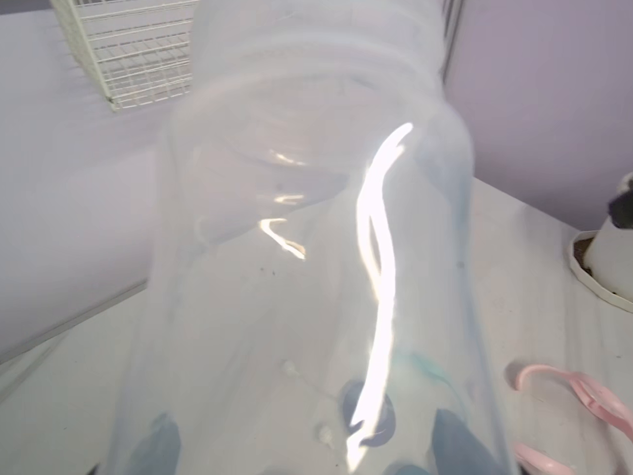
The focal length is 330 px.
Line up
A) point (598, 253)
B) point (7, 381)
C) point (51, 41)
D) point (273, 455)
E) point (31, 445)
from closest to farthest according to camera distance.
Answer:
point (273, 455), point (51, 41), point (31, 445), point (7, 381), point (598, 253)

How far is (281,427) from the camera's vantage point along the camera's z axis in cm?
23.3

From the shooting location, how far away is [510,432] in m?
0.386

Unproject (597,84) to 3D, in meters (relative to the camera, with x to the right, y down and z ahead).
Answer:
(0.487, -0.249, 0.579)

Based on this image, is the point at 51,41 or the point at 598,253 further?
the point at 598,253

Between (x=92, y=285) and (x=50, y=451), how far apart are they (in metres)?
0.212

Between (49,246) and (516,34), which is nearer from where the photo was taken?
(49,246)

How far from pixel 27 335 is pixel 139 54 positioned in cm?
40.9

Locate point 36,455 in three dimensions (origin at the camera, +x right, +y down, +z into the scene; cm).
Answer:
(-31.1, 22.7, 36.3)

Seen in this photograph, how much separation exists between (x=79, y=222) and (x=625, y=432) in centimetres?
70.2

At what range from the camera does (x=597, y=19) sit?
545mm

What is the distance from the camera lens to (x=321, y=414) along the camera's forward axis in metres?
0.243

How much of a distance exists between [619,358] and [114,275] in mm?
735

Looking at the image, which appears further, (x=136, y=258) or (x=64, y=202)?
(x=136, y=258)

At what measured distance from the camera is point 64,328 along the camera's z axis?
483 mm

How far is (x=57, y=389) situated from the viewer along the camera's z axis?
0.413 metres

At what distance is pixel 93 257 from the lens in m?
0.482

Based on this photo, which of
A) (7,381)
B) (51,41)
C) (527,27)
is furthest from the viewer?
(527,27)

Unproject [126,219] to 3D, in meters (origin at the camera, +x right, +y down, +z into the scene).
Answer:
(-0.280, -0.026, 0.484)

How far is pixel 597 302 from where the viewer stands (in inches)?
20.24

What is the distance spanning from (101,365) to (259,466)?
1.089ft

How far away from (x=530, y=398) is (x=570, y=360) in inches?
3.50

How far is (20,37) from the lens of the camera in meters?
0.321
